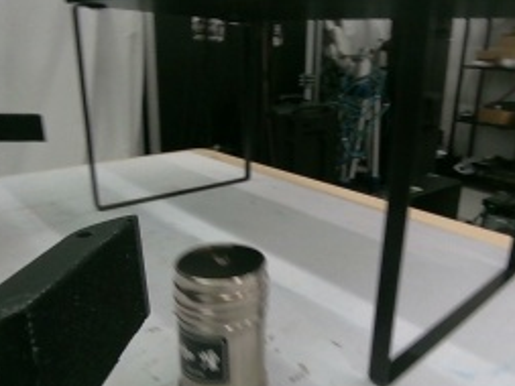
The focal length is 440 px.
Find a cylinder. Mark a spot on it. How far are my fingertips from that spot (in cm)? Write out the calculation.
Where the fingertips would meet: at (354, 230), depth ≈ 11.2 cm
Cylinder: at (222, 277), depth ≈ 18.0 cm
Forward = object depth - fingertip depth = 18.0 - 11.2 = 6.8 cm
Right of the fingertips ≈ -4.8 cm
Down from the fingertips ≈ 2.3 cm
Straight-line distance = sqrt(forward^2 + right^2 + down^2) = sqrt(6.8^2 + (-4.8)^2 + 2.3^2) = 8.6 cm
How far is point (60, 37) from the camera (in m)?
1.666
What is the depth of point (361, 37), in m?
2.800
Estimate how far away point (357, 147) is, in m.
2.519
